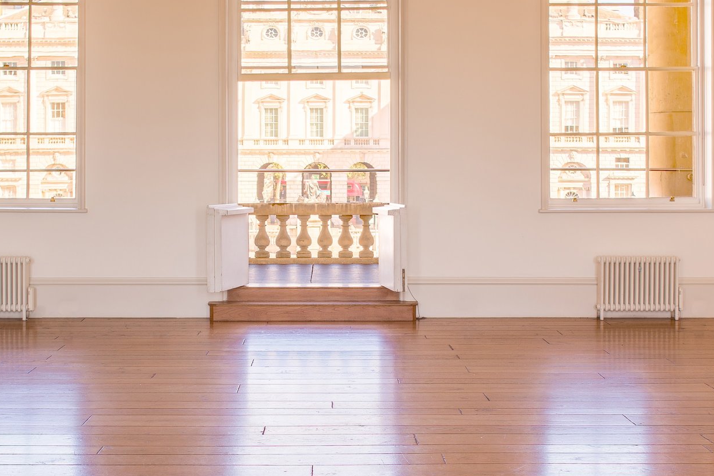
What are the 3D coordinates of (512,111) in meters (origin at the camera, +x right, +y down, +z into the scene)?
(1.28, -1.03, 10.15)

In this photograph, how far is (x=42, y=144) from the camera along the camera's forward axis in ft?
33.8

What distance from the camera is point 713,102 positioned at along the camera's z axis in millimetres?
10199

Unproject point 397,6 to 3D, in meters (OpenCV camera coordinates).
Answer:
(0.33, -1.93, 10.36)

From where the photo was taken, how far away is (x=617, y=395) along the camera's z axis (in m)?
6.41

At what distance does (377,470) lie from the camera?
466 centimetres

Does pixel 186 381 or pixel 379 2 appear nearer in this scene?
pixel 186 381

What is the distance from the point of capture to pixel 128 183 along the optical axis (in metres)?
10.1

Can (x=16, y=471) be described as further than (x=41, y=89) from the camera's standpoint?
No

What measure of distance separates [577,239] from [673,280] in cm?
86

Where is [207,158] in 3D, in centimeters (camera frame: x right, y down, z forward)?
(-124, -65, 1007)

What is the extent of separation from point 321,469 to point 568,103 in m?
6.37

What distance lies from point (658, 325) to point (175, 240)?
399 centimetres

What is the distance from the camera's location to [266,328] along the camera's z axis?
9.53 m

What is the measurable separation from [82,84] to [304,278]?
2720 millimetres

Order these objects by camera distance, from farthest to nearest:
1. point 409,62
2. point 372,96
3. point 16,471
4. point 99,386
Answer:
point 372,96, point 409,62, point 99,386, point 16,471

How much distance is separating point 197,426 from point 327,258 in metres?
7.11

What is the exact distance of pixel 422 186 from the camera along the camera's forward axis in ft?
33.2

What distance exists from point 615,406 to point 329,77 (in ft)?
16.8

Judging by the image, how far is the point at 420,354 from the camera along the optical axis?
8.03 meters

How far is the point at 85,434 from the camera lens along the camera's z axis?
17.5ft

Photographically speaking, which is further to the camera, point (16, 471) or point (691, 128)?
point (691, 128)

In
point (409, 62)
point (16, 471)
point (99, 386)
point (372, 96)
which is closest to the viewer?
point (16, 471)
